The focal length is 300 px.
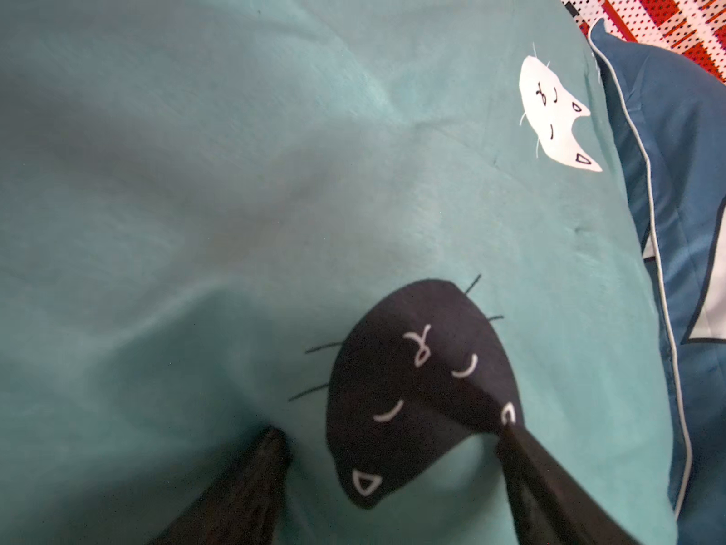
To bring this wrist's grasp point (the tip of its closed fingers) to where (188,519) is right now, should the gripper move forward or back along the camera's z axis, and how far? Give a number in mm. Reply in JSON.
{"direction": "back", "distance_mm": 32}

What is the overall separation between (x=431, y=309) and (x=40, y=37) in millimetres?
119

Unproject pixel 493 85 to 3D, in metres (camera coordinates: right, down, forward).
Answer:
(0.081, -0.107, 0.179)

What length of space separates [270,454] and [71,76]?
0.097 m

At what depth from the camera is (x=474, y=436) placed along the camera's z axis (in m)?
0.089

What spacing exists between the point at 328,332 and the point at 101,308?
0.161ft

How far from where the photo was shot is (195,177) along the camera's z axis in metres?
0.085

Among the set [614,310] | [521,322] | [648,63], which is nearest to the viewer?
[521,322]

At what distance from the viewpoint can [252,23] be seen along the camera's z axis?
0.110 meters

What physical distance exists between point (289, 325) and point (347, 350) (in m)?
0.017

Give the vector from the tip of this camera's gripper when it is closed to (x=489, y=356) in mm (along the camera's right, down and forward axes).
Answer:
(35, -23, 6)

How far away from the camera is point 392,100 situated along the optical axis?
0.129 m

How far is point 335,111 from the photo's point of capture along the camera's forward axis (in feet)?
0.366

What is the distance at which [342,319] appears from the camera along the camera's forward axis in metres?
0.086

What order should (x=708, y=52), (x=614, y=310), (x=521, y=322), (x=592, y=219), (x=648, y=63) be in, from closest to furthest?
(x=521, y=322) < (x=614, y=310) < (x=592, y=219) < (x=648, y=63) < (x=708, y=52)

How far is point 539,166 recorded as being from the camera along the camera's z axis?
0.570 ft

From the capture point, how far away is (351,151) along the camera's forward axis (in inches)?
4.28

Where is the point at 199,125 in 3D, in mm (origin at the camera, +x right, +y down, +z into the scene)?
(-45, -38, 89)

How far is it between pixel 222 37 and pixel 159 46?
0.020 m

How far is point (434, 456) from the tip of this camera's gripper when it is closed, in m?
0.017

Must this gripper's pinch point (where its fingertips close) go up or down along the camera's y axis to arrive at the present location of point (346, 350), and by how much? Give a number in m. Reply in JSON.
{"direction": "up", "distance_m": 0.029}

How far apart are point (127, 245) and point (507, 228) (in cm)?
13.1

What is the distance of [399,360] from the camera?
89 mm

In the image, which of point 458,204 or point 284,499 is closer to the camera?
point 284,499

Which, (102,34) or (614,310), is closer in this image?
(102,34)

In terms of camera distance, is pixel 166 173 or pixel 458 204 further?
pixel 458 204

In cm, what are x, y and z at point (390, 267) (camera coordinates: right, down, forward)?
(0.9, -0.1, 9.8)
